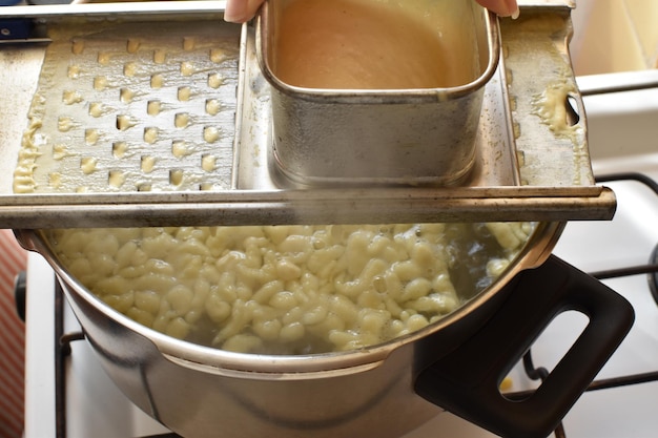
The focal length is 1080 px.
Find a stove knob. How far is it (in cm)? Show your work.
Pixel: (20, 293)
Edges: (21, 271), (23, 321)
Size in pixels = sqrt((23 - 21)^2 + (321 - 271)^2) = 50 px
Physical size: about 3.2 cm
Depth = focal length * physical size / size in pixels = 1080 * 3.2 / 50 = 69.1 cm
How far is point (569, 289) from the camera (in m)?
0.579
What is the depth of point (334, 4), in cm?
53.3
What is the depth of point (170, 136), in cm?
53.7
